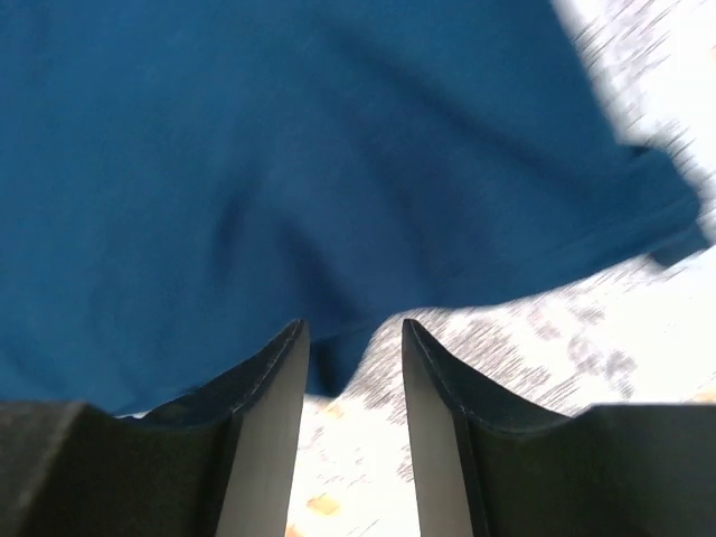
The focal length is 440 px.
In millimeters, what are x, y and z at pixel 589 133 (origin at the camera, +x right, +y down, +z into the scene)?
(84, -51, 159)

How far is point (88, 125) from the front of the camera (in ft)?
0.586

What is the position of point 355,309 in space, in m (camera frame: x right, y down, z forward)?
(-0.001, 0.016, 0.198)

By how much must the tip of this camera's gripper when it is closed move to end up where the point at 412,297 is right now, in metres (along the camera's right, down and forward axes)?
(0.026, -0.008, 0.049)

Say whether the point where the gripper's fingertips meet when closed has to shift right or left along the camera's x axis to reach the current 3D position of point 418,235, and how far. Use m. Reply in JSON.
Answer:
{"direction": "right", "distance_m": 0.027}

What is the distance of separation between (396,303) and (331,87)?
0.095m

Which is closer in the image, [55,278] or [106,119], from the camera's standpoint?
[106,119]

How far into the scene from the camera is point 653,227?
175 mm

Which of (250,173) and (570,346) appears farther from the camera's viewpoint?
(570,346)

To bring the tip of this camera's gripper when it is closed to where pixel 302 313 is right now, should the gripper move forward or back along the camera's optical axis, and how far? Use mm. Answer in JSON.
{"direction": "forward", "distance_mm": 48}

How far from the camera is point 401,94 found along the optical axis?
0.166 meters

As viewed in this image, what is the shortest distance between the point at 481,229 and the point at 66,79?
6.98 inches

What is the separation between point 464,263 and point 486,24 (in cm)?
9.1

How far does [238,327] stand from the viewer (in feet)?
0.643

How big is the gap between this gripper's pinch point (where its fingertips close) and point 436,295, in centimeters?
6.1

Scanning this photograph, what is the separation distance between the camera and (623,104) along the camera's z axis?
0.550ft

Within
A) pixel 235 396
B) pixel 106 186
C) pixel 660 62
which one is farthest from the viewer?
pixel 106 186

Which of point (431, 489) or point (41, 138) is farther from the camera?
point (41, 138)

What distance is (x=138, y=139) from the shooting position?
179 mm

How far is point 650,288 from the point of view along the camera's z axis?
19.2 centimetres

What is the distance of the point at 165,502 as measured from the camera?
0.159 ft

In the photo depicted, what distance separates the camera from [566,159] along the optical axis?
0.536 ft

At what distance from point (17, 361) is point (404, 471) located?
204mm

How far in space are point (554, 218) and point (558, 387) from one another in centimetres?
8.8

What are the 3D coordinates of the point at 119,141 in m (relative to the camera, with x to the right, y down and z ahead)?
(-0.099, -0.054, 0.180)

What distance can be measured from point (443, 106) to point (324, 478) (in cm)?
20.2

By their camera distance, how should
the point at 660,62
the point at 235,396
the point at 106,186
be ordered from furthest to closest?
the point at 106,186 > the point at 660,62 > the point at 235,396
